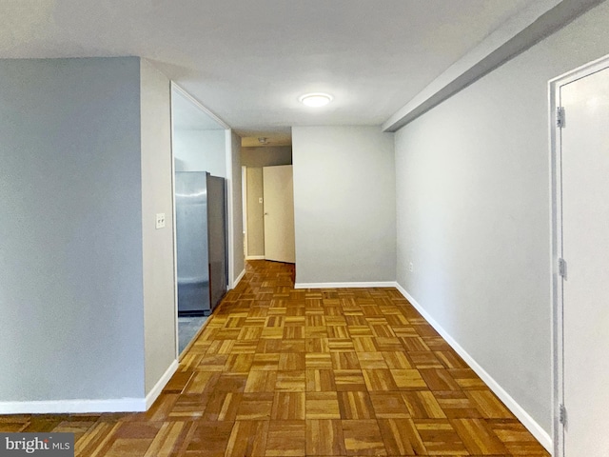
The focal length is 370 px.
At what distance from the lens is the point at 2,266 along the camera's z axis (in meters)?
2.29

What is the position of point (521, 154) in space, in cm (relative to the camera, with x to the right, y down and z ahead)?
(122, -41, 208)

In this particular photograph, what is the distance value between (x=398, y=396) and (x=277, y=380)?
33.0 inches

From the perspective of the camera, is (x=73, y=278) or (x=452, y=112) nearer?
(x=73, y=278)

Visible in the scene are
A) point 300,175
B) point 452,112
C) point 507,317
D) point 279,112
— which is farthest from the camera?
point 300,175

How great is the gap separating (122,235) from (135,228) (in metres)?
0.10

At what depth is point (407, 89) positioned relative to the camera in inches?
129

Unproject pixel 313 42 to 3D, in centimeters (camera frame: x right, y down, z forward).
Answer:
(5, -110, 220)

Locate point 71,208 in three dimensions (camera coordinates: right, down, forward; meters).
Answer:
(-1.43, -0.12, 2.29)

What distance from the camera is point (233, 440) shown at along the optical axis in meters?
2.02

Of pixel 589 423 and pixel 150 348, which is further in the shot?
pixel 150 348

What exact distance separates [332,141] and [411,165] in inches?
47.2

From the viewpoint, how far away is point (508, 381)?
7.42ft

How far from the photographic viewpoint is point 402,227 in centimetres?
483

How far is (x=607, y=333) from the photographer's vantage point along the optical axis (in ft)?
4.86

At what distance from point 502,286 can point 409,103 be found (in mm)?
2120

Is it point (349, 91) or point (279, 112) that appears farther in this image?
point (279, 112)

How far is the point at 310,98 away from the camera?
3.43m

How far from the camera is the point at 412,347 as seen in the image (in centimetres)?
318

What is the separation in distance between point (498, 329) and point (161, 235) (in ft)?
7.69

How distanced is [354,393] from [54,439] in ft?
5.75

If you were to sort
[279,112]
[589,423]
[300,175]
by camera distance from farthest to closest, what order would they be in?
[300,175], [279,112], [589,423]

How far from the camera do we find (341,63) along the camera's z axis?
2.56m
